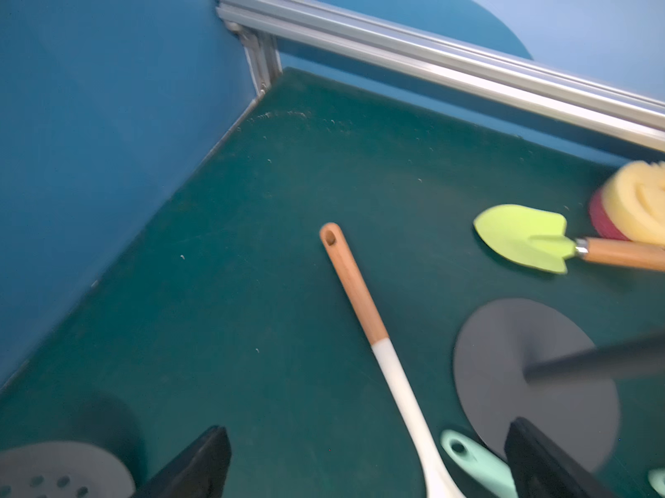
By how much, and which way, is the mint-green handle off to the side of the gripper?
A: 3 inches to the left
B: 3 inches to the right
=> B
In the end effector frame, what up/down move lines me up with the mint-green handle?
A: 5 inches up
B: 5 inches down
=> B
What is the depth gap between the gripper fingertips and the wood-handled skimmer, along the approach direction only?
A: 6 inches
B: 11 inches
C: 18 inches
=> A
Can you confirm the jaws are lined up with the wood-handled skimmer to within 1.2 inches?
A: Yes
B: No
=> B
